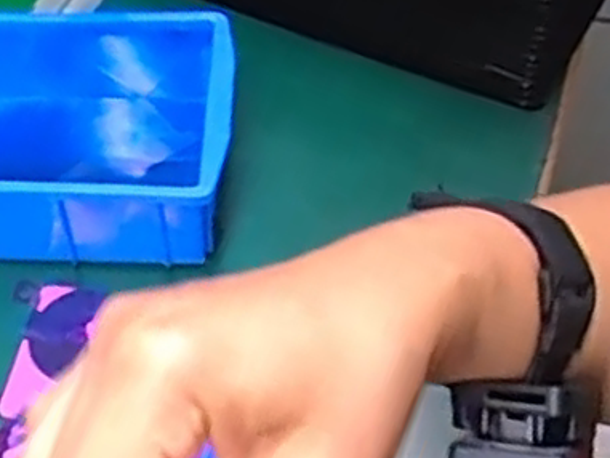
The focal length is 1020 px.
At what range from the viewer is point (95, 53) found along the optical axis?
560 millimetres

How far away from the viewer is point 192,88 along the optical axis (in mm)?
562

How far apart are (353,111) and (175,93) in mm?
106

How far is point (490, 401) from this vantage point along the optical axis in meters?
0.319

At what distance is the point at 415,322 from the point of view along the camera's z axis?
263 millimetres

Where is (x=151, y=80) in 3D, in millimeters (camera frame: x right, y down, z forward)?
(-87, -84, 566)

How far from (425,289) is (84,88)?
353mm

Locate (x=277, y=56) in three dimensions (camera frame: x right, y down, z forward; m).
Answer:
(-0.017, -0.105, 0.616)

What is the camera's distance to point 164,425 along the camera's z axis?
9.06 inches

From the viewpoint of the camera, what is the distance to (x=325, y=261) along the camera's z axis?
0.911ft

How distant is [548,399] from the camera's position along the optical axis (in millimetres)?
310

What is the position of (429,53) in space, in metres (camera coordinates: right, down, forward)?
(0.071, -0.100, 0.586)

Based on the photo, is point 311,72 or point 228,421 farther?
point 311,72

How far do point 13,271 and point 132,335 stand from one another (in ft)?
0.983

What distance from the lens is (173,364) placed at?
0.758 ft

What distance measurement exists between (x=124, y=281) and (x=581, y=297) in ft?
0.852

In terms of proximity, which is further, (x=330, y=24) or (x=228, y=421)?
(x=330, y=24)

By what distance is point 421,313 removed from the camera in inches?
10.48

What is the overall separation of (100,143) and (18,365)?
161mm

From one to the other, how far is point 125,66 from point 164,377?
0.362 m
